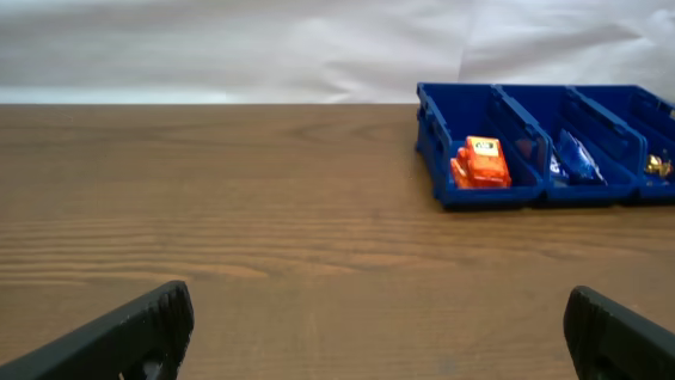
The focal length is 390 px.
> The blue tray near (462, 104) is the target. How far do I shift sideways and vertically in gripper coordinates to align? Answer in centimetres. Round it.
9 centimetres to the right, 8 centimetres down
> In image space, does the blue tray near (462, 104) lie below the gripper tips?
no
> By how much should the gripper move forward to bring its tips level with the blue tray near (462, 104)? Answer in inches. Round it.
16 inches
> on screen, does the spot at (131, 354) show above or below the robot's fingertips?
below
